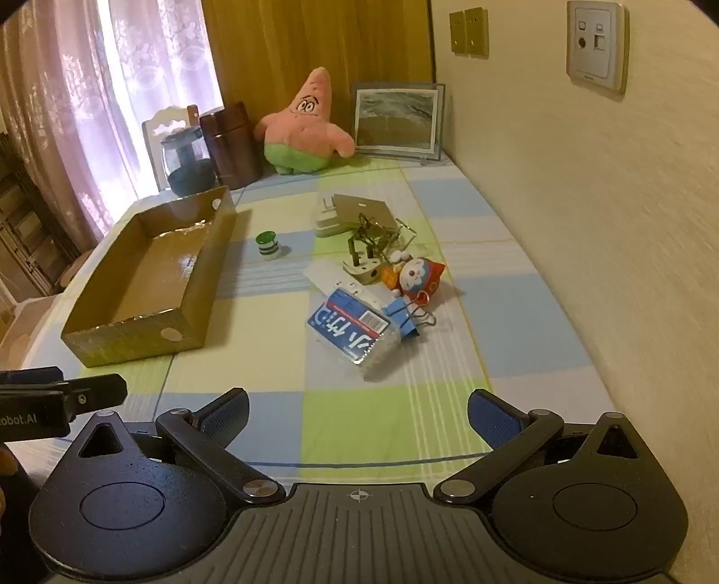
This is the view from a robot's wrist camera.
Given pixel (x=421, y=222) and pixel (x=270, y=201), return the one farther from the camera. -> pixel (x=270, y=201)
Range to pixel (x=365, y=180), in centimeters? Round it. Write numbers in words. -> sixty-three centimetres
Depth of pixel (x=370, y=46) from the viewer, in centimeters? Round it. Write numbers in words. -> fifty-nine centimetres
Quick one: depth of pixel (x=448, y=118), in centimeters? Round it. Write numbers in words. -> sixty-four centimetres
